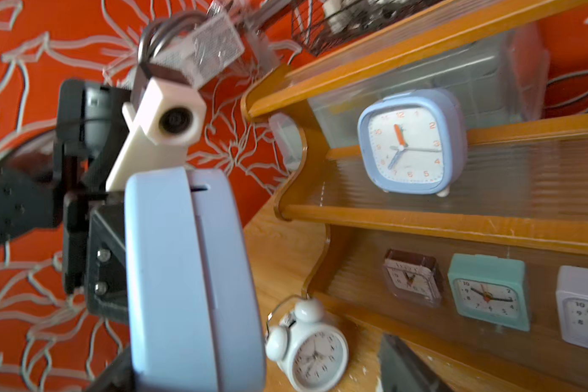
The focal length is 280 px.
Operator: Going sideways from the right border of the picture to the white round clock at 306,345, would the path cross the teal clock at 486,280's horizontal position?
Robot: Yes.
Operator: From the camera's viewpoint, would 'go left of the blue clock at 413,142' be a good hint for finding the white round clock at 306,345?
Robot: Yes.
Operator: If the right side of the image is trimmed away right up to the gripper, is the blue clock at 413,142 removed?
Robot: Yes.
